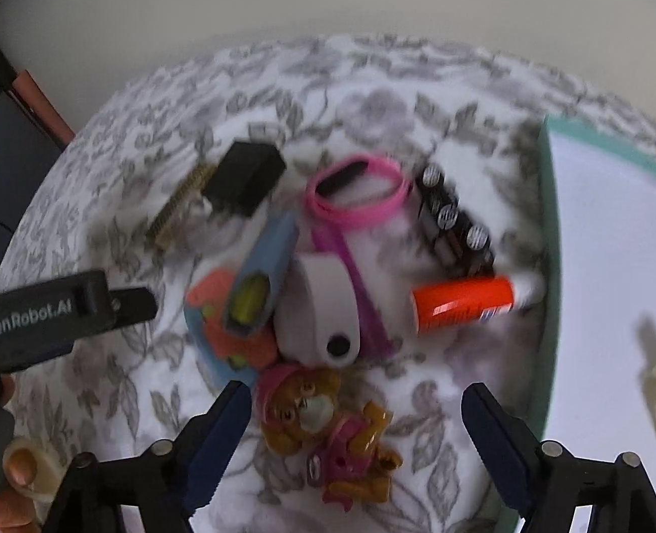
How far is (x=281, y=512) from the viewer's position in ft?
0.400

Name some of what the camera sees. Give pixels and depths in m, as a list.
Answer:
- white cap [527,289]: 0.128 m
- blue-and-orange plastic toy block [243,301]: 0.130 m
- white oval plastic case [320,308]: 0.117 m
- pink silicone wristband [357,191]: 0.197 m
- black toy car [453,218]: 0.141 m
- black plug adapter [245,177]: 0.194 m

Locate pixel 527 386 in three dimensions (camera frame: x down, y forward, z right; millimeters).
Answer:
(58, 122, 99)

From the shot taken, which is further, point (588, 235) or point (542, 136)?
point (542, 136)

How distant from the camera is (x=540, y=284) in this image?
12.9 cm

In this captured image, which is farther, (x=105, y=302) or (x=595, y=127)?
(x=595, y=127)

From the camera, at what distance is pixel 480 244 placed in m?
0.129

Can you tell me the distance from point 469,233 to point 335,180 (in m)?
0.093

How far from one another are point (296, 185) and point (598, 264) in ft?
0.677

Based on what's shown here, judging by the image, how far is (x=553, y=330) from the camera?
0.110 meters

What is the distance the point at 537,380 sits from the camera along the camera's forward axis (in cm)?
11.5

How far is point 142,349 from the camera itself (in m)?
0.185

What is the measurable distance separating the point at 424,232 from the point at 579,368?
0.371ft

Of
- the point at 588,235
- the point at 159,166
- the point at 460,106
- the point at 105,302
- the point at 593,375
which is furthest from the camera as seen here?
the point at 159,166

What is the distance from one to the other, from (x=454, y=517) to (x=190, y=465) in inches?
4.92

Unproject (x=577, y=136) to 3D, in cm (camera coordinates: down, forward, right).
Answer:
(-10.3, 15.7, 17.7)

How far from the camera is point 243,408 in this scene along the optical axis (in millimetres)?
98

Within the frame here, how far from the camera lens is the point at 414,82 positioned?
23.9cm
